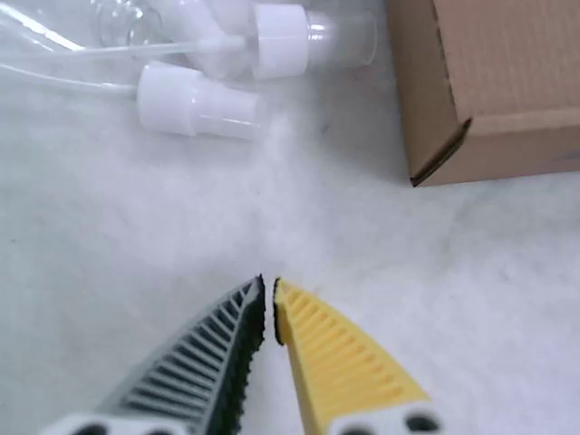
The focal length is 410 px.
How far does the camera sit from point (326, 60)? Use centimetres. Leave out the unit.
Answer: 15.2
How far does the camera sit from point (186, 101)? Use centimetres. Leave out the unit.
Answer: 14.2
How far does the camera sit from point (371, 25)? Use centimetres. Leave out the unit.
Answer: 15.3
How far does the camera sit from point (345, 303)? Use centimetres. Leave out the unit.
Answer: 15.1
